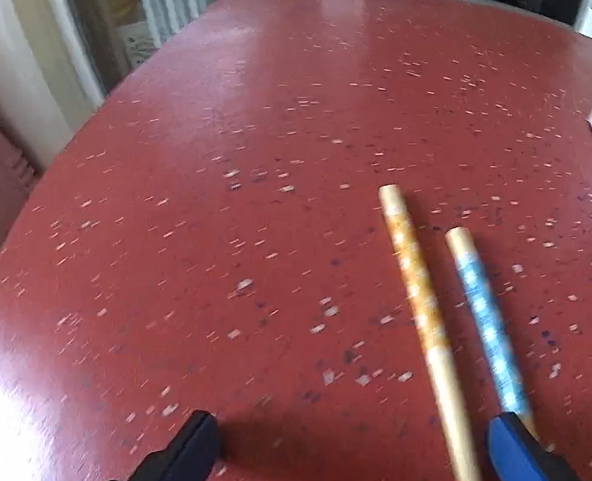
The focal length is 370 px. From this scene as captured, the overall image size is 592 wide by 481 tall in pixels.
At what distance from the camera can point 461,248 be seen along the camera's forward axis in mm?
141

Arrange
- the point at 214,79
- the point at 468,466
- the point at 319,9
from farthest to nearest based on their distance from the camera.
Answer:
the point at 319,9 > the point at 214,79 > the point at 468,466

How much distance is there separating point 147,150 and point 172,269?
0.106 metres

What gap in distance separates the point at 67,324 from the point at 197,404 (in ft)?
0.284

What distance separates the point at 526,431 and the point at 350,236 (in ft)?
0.348

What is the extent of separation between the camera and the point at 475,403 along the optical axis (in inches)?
4.30

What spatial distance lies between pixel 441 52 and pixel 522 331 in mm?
261

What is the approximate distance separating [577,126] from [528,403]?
22.0 centimetres

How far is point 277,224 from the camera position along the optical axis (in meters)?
0.170

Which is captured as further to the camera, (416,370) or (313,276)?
(313,276)

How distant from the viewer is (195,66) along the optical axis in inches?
11.94

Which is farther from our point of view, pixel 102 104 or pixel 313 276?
pixel 102 104

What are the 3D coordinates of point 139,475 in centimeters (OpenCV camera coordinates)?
(-4.2, 5.4, 7.2)

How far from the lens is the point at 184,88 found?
0.277 meters

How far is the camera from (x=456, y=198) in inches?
6.63

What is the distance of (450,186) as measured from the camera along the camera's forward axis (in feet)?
0.570

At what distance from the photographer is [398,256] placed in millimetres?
151

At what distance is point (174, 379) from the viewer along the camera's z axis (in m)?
0.131

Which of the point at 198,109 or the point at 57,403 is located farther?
the point at 198,109

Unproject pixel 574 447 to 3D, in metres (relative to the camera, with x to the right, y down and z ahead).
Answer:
(0.102, 0.072, 0.090)

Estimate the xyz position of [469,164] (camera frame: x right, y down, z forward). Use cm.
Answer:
(9.2, -4.5, 18.3)

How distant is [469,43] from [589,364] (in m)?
0.315

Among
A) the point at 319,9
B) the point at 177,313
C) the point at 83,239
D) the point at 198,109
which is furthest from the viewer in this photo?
the point at 319,9
